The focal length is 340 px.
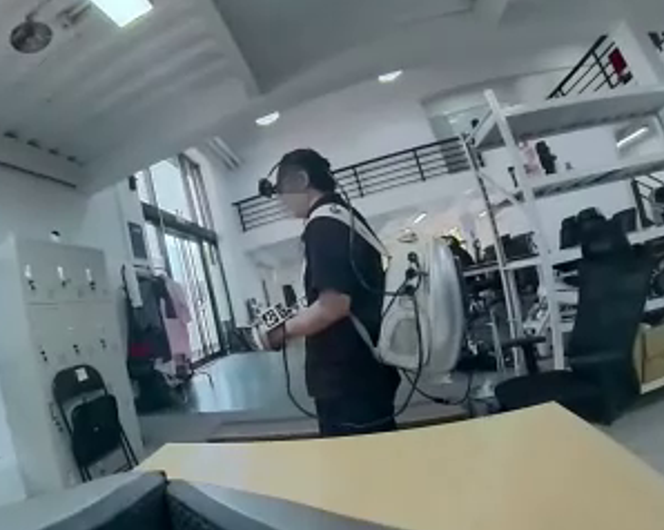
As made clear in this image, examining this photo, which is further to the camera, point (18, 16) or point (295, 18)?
point (295, 18)

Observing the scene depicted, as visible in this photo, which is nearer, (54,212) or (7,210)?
(7,210)

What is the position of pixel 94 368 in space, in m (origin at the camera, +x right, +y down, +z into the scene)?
(-1.459, 0.655, 1.697)

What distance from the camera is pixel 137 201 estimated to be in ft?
11.599

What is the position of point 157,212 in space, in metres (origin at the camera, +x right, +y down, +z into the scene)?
(-2.204, -0.757, 4.024)

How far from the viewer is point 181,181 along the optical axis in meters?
4.878

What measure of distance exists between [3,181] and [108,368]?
1679mm

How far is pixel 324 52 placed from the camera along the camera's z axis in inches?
97.37

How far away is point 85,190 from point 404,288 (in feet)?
9.534

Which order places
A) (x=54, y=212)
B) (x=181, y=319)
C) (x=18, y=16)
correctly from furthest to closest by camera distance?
(x=181, y=319) > (x=54, y=212) > (x=18, y=16)

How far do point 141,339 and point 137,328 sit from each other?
117 millimetres

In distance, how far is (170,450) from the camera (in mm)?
729

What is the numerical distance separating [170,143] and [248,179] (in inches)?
113.93

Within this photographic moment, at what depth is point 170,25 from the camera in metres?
1.672

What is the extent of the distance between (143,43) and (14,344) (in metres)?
2.023

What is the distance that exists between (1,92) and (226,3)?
1508 mm

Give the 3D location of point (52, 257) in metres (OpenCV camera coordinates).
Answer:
(-1.685, -0.107, 1.606)

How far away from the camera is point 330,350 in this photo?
43.13 inches

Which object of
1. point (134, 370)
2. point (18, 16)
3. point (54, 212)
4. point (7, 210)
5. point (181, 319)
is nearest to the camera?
point (18, 16)

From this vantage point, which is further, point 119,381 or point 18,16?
point 119,381

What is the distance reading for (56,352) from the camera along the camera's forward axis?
145.0cm

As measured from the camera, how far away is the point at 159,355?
9.152ft

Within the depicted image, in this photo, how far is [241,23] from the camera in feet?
6.318
